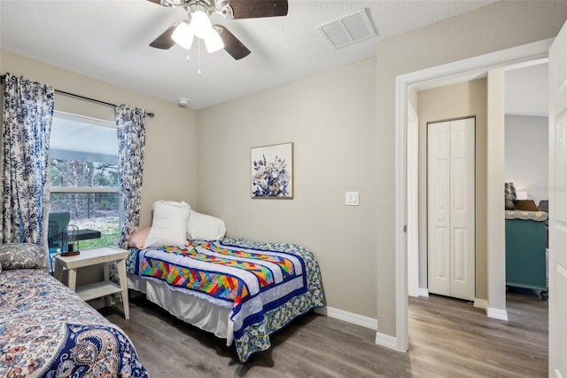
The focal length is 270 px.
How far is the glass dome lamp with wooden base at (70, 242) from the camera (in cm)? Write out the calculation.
Opposite edges: (70, 224), (70, 256)
Actual size ≈ 32.0 cm
Apparent size = 256 − 224 = 32 px
Depth = focal length × actual size ÷ apparent size = 270 × 32.0 ÷ 32 = 270.0 cm
